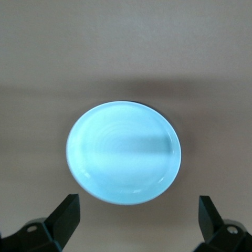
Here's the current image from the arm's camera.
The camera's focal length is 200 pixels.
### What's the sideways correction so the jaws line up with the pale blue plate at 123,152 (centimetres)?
4 cm left.

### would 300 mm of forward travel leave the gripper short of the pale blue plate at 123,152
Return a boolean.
False

